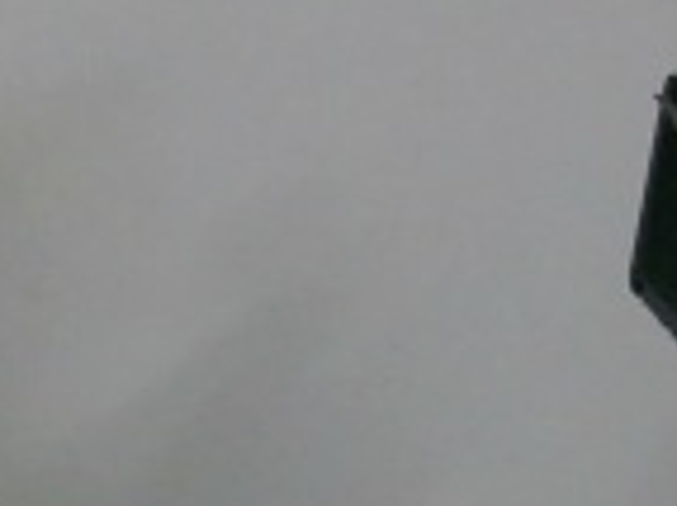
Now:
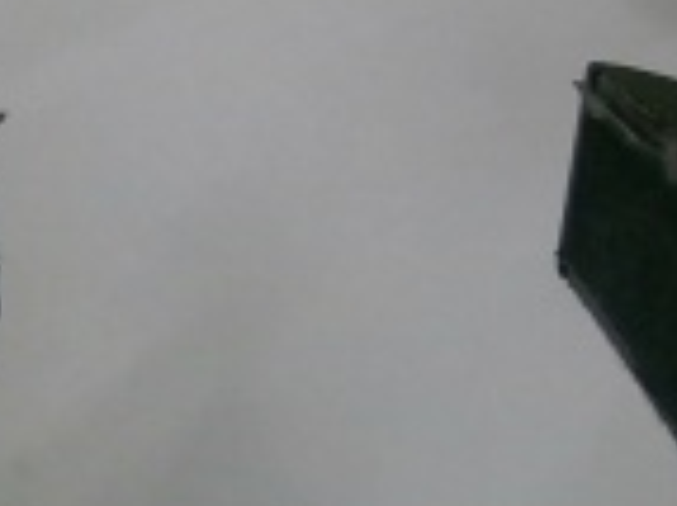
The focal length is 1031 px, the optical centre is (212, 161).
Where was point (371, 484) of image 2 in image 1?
[344, 319]
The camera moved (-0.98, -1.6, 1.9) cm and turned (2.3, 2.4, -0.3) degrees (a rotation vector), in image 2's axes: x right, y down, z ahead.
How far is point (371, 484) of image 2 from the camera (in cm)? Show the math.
Same point in image 1: (344, 319)
Lens distortion: small
With the camera's turn undone = (344, 319) rotated by (-2.3, -2.4, 0.3) degrees = (300, 361)
Parallax in y = 361 − 484 = -123 px
Pixels from centre = 361 − 161 = 200 px
Depth = (focal length × move down − pixels from centre × move ahead) ÷ parallax = (1031 × (-1.6) − 200 × 1.9) ÷ (-123) = (-1649.6 − 380) ÷ (-123) = -2029.6 ÷ (-123) = 16.5 cm
